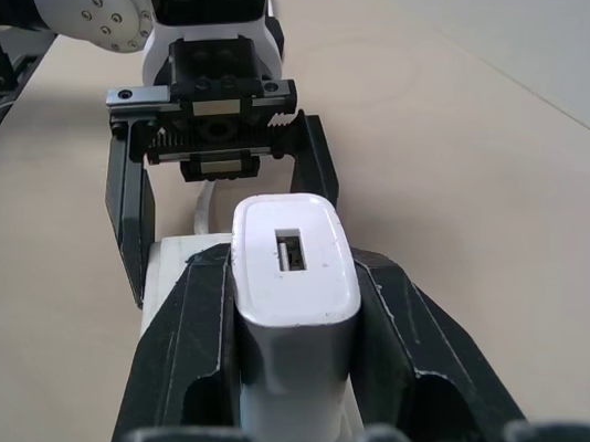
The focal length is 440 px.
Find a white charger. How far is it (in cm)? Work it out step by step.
Pixel: (296, 290)
Edges: (242, 326), (353, 319)
Size in pixels = √((353 - 242)² + (326 - 319)²) = 111 px
True size ≈ 1.8 cm
Depth = focal length · true size / size in pixels = 440 · 1.8 / 111 = 7.1 cm
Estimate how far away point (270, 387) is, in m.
0.079
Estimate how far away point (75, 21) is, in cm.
24.9
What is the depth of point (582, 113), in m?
0.305
